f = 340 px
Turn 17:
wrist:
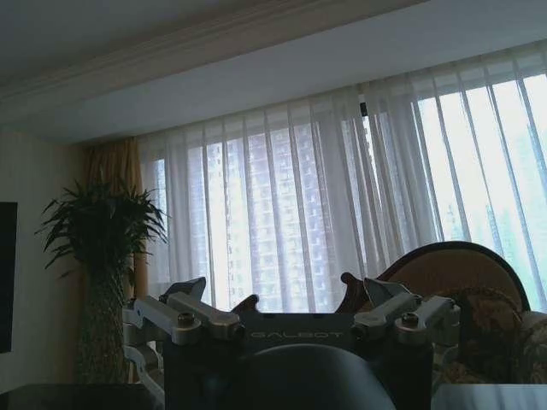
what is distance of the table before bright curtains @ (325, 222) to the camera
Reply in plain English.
It's 8 feet away.
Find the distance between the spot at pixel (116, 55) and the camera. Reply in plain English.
The camera is 7 feet from the spot at pixel (116, 55).
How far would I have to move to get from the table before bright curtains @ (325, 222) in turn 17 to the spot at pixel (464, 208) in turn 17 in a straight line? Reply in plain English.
approx 3 feet
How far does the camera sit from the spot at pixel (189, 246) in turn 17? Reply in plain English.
Close to 9 feet.
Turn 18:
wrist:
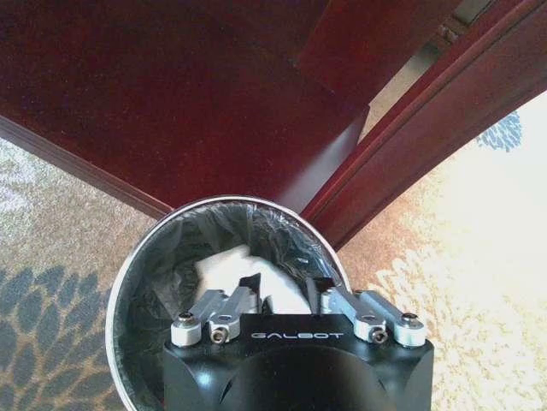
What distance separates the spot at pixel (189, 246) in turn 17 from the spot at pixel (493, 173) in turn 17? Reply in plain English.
They're about 7 feet apart.
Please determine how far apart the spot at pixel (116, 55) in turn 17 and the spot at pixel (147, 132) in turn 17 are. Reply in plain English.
That's roughly 3 feet.
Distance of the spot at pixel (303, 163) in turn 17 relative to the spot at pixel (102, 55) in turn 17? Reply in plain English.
~5 feet
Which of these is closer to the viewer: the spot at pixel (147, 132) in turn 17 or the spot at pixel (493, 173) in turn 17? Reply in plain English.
Looks like the spot at pixel (493, 173) in turn 17.
